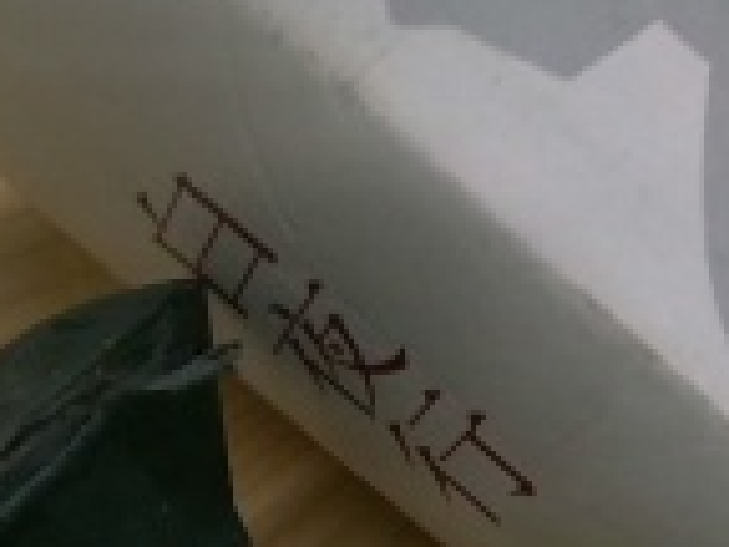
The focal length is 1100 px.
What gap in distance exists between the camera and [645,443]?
74 millimetres

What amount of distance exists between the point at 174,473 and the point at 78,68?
30mm

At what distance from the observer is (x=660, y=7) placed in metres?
0.077

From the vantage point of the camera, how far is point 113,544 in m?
0.077

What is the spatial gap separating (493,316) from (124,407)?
0.079 feet

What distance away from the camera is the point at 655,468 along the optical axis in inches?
2.94

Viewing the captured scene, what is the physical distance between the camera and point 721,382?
71 mm

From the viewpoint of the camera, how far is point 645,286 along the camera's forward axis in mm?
72

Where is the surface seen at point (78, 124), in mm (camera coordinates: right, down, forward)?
(-21, -11, 90)

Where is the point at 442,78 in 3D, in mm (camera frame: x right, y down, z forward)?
(5, -13, 74)

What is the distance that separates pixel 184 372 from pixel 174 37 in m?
0.023

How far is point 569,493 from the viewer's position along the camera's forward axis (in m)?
0.080

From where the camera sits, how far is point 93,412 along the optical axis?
7.3 centimetres

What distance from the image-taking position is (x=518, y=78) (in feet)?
0.244

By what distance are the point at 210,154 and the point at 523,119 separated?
2.3 cm

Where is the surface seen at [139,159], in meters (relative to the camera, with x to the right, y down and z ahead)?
(-0.016, -0.009, 0.088)
